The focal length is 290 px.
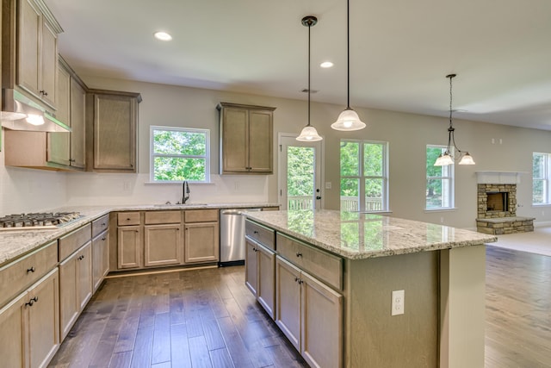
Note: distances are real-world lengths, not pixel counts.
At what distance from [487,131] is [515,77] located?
143 inches

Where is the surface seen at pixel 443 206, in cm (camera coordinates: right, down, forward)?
(395, 52, 684)

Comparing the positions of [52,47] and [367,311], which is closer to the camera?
[367,311]

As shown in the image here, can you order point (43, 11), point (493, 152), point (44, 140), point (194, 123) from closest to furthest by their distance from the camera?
point (43, 11), point (44, 140), point (194, 123), point (493, 152)

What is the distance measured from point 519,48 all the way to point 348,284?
3.61m

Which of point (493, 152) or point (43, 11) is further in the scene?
point (493, 152)

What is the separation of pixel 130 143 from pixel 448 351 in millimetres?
3994

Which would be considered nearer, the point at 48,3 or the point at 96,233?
the point at 48,3

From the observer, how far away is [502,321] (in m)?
2.52

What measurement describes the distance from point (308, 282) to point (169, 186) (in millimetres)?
3261

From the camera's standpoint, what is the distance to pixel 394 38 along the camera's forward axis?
3.03 m

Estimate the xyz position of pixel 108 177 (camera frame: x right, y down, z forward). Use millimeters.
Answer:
(-2357, -85, 4125)

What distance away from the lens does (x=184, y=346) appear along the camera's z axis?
7.05 feet

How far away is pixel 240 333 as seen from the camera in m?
2.32

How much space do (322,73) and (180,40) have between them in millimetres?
1901

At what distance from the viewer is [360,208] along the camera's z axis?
5.92m

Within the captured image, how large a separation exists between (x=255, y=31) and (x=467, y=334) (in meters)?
2.99

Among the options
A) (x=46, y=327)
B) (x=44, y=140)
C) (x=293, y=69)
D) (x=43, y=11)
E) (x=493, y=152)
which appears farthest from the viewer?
(x=493, y=152)

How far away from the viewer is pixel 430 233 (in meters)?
1.78

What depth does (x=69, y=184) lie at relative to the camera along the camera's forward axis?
3.95m

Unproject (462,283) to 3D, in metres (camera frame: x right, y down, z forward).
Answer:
(1.07, 0.57, 1.67)

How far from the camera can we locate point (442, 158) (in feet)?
13.5

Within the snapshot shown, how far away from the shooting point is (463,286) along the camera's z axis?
1671mm
